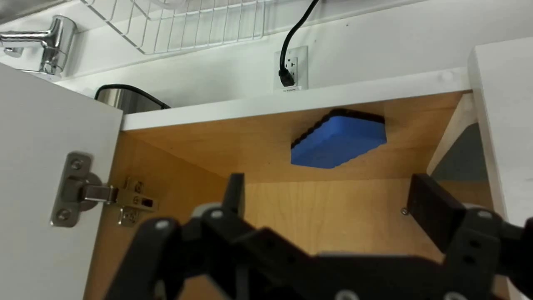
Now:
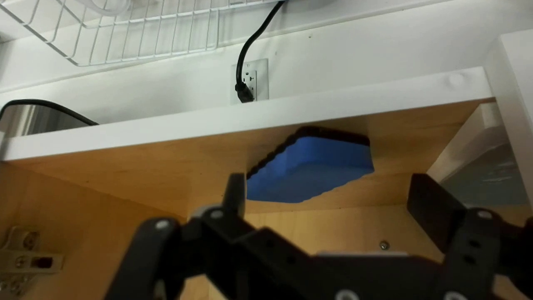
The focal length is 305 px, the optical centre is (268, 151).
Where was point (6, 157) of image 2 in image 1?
[123, 128]
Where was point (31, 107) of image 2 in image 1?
[118, 90]
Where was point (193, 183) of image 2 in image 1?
[249, 151]
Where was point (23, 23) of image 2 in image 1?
[105, 20]
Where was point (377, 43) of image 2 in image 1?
[411, 30]
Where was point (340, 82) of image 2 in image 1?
[374, 67]
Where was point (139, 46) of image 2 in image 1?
[195, 36]
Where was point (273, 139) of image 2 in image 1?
[312, 118]
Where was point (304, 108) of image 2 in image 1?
[336, 96]
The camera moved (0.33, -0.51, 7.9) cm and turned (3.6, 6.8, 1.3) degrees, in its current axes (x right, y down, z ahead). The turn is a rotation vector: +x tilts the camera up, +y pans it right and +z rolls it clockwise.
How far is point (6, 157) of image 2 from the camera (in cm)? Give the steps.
Same point in image 1: (123, 128)
Lens distortion: small
Corrected for the turn = (123, 128) rotated by (-3.6, -6.8, -1.3) degrees = (76, 150)
Shift in x = 76 − 6 = 70 px
Pixels from centre = 76 − 268 = -192 px
Depth = (focal length × move right − pixels from centre × move ahead) ÷ shift = (305 × 0.33 − (-192) × 7.9) ÷ 70 = (100.65 − (-1516.8)) ÷ 70 = 1617.45 ÷ 70 = 23.1 cm
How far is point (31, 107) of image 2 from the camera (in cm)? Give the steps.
Same point in image 1: (118, 90)
Lens distortion: small
Corrected for the turn = (118, 90) rotated by (-3.6, -6.8, -1.3) degrees = (71, 110)
Shift in x = 71 − 31 = 40 px
Pixels from centre = 71 − 268 = -197 px
Depth = (focal length × move right − pixels from centre × move ahead) ÷ shift = (305 × 0.33 − (-197) × 7.9) ÷ 40 = (100.65 − (-1556.3)) ÷ 40 = 1656.95 ÷ 40 = 41.4 cm
